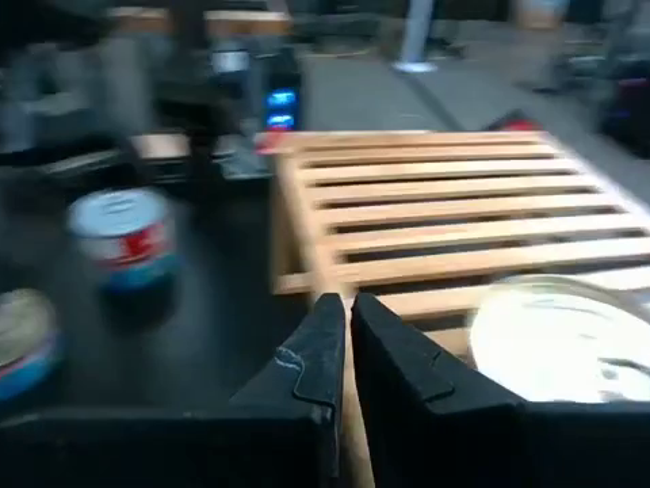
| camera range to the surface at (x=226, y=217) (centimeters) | 56 |
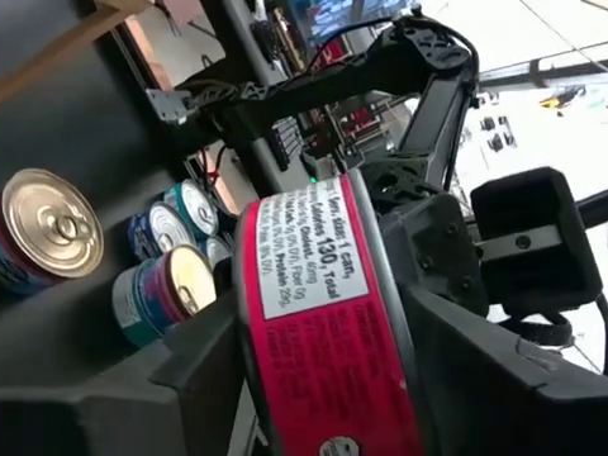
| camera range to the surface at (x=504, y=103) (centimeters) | 408 |
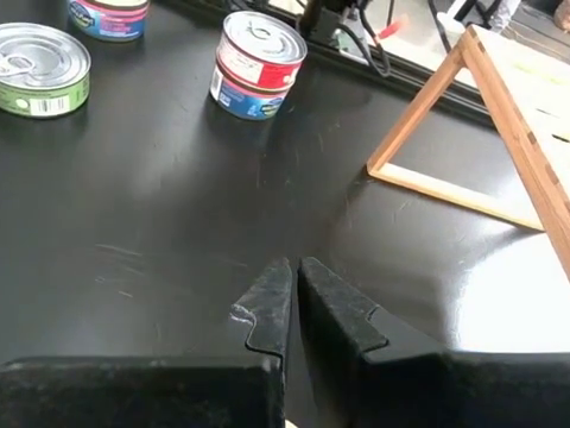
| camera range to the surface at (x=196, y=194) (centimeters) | 33 |
